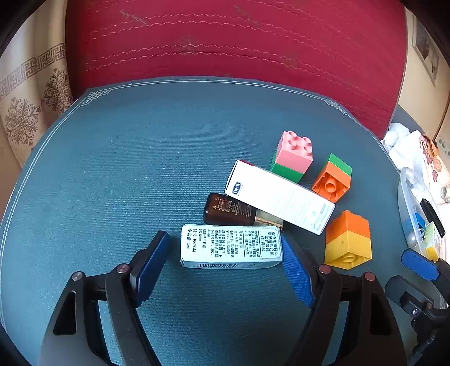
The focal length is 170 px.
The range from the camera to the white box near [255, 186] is 4 inches.
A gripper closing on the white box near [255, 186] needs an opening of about 1 inch.
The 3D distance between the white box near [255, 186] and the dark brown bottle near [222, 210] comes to 1 inch.
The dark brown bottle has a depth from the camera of 5 inches.
